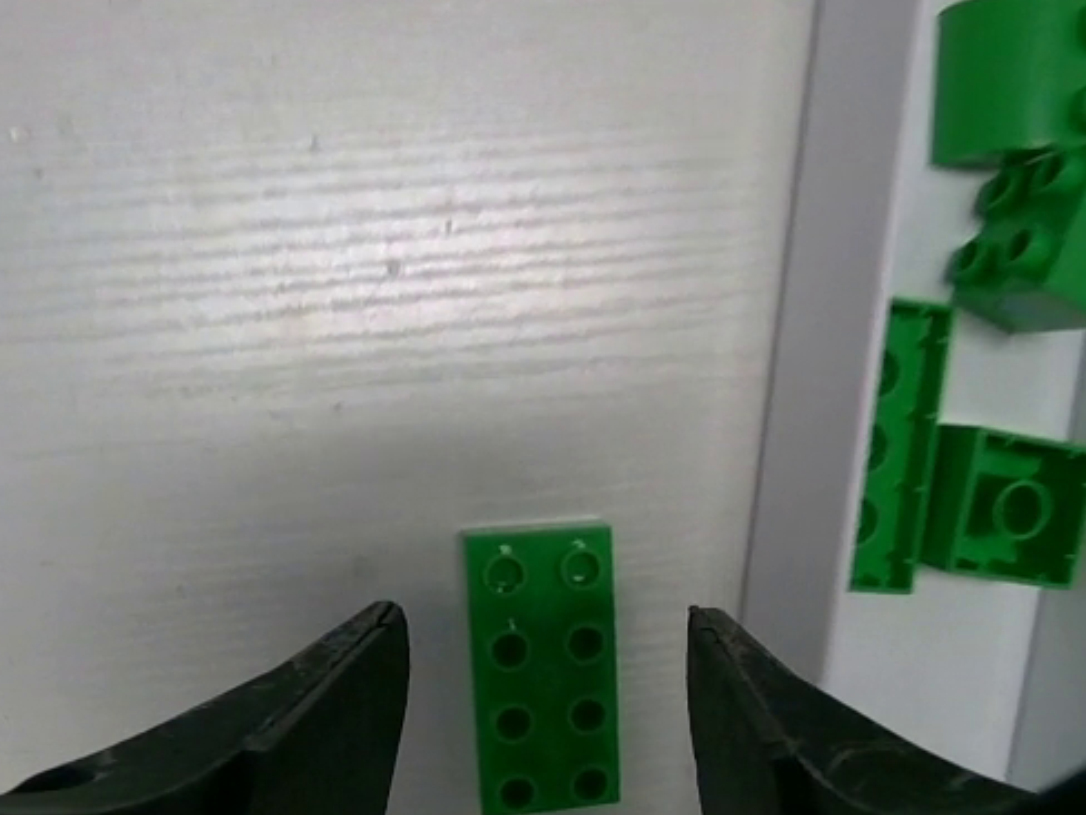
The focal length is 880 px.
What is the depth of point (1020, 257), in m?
0.172
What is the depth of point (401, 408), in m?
0.182
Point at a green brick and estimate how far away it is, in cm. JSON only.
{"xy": [541, 669], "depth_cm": 18.3}
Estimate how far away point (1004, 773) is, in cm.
22.2
